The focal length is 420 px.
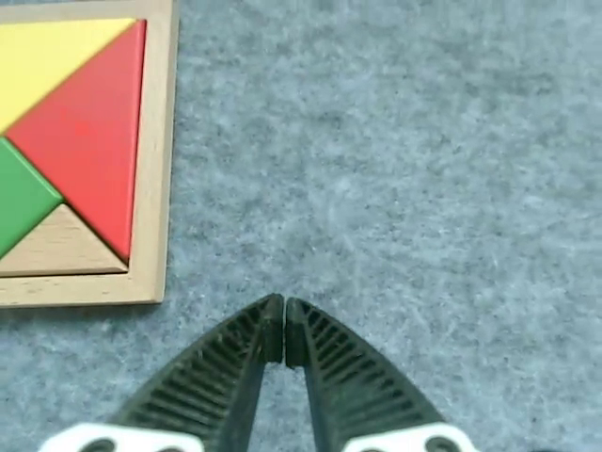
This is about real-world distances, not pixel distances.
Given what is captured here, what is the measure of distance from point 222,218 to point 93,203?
0.144 ft

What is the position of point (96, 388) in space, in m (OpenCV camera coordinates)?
(-0.071, 0.053, 0.141)

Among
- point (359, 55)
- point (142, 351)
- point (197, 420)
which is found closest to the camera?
point (197, 420)

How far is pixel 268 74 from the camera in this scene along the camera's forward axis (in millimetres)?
169

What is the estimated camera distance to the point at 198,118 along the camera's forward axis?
0.542 feet

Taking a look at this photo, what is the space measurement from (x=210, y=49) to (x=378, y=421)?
0.153 meters

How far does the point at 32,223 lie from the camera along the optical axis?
14.6 centimetres

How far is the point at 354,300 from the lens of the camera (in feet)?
0.479

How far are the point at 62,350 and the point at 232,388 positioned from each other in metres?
0.088

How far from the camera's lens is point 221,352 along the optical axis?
9.9 cm

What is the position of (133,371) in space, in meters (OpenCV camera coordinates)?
(-0.059, 0.048, 0.142)

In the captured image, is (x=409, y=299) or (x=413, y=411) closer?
(x=413, y=411)

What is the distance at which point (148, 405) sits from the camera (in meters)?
0.082

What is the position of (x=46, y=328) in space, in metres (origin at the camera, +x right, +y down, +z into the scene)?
(-0.091, 0.035, 0.146)

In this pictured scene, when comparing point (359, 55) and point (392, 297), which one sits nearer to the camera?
point (392, 297)

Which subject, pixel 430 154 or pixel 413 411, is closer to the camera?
pixel 413 411

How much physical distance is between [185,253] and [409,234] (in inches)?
3.17

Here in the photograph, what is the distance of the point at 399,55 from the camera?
17.0 centimetres

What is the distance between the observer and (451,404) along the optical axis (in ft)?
0.451

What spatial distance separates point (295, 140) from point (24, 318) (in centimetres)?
11.4

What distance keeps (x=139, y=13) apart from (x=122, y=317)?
0.117 m

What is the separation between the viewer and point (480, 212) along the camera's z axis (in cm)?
15.3

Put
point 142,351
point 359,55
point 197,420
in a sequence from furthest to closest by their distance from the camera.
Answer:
point 359,55 > point 142,351 > point 197,420
